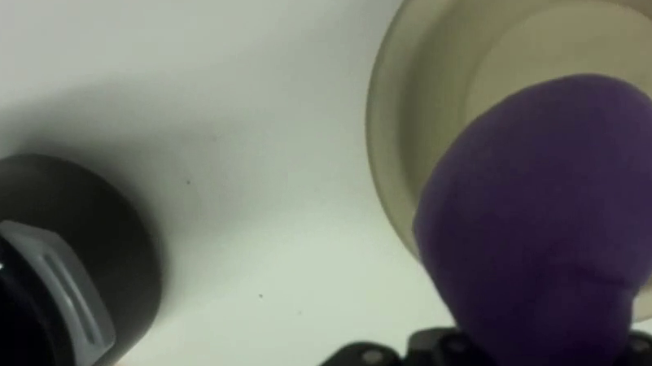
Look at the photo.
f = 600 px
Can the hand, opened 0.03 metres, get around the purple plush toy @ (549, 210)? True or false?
False.
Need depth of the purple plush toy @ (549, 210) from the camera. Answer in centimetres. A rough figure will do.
12 centimetres.
